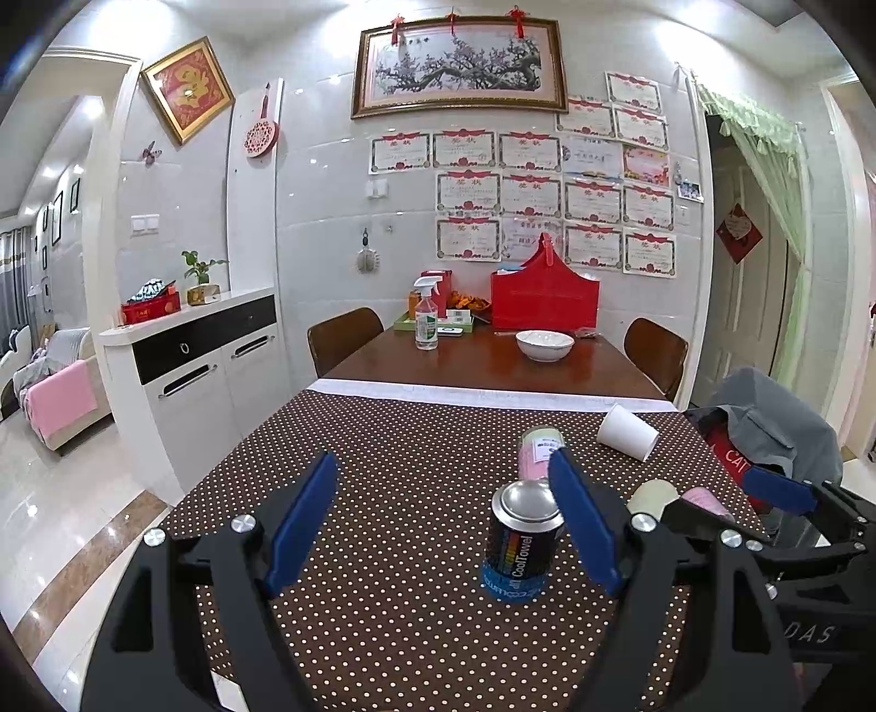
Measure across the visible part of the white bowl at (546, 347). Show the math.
Real size ≈ 14.6 cm
Edge pixels: (517, 343), (570, 349)
Size in the image = sqrt((570 - 517)^2 + (349 - 343)^2) = 53 px
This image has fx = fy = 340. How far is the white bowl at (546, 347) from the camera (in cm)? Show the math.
Depth = focal length * real size / size in the image = 340 * 14.6 / 53 = 93.7 cm
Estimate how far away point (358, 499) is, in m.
0.400
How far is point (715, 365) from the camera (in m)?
1.928
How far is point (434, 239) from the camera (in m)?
1.383
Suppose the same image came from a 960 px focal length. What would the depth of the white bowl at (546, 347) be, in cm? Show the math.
Depth = focal length * real size / size in the image = 960 * 14.6 / 53 = 264.5 cm
